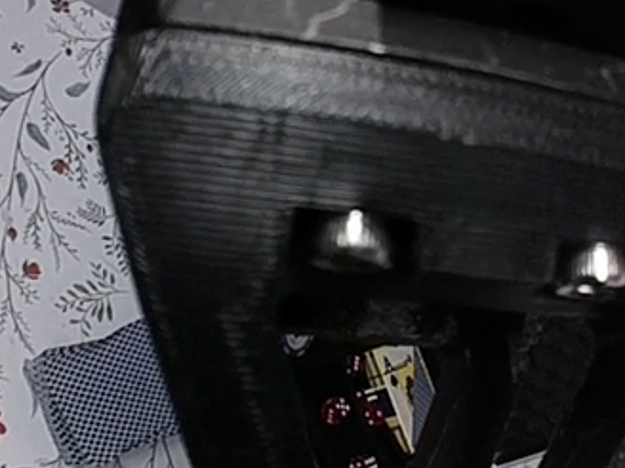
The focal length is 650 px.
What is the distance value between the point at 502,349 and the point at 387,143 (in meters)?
0.07

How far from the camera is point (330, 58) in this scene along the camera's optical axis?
0.04m

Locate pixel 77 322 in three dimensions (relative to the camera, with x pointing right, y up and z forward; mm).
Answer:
(-140, -51, 366)

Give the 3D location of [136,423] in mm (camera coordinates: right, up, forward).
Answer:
(-98, -102, 337)

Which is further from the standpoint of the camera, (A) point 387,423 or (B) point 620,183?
(A) point 387,423

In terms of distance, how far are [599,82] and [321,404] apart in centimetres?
44.0

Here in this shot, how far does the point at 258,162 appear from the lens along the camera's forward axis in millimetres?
44

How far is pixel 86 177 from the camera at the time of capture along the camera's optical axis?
1.378 feet

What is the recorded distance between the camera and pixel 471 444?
0.331 feet

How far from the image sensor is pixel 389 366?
51.7 cm

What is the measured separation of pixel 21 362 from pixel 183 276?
0.33m

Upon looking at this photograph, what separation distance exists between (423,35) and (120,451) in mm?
322

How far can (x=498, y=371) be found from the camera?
4.12 inches

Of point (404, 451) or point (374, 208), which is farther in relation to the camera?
point (404, 451)

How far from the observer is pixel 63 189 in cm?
40.2

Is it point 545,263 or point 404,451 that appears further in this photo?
point 404,451

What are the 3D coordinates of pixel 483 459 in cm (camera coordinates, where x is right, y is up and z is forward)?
(2.8, -3.7, 10.0)

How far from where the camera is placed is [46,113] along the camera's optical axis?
1.369 ft

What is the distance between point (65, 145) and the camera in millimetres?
418

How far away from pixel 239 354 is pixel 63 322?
0.35 meters

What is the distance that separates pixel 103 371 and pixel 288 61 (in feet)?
1.07
